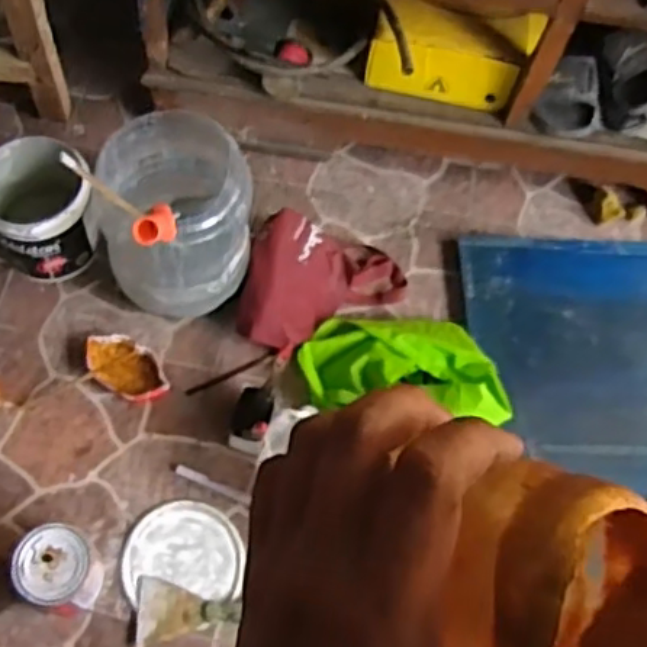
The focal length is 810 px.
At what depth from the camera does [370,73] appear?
1.465 metres

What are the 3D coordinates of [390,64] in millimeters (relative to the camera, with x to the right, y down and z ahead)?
(121, -477, 1467)

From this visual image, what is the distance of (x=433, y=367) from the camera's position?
140.1cm

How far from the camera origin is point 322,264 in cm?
146.5

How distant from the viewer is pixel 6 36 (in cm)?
142.7

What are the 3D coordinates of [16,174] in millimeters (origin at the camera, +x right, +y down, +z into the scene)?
(-571, -276, 1435)

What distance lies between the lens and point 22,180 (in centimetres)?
145.2

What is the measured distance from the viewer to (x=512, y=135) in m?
1.514

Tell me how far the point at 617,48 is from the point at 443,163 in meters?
0.387

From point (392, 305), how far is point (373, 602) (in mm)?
1329

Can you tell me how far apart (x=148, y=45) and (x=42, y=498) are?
0.808 meters

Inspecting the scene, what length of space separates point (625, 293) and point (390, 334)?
0.447 metres

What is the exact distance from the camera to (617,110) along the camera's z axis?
1512 mm

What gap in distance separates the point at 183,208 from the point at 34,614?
727 millimetres

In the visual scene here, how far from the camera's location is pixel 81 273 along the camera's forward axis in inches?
58.16

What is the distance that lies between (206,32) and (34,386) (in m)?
0.704

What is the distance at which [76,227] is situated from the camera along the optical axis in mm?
1392

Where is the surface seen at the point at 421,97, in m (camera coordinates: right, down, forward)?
(0.179, -0.422, 1.497)
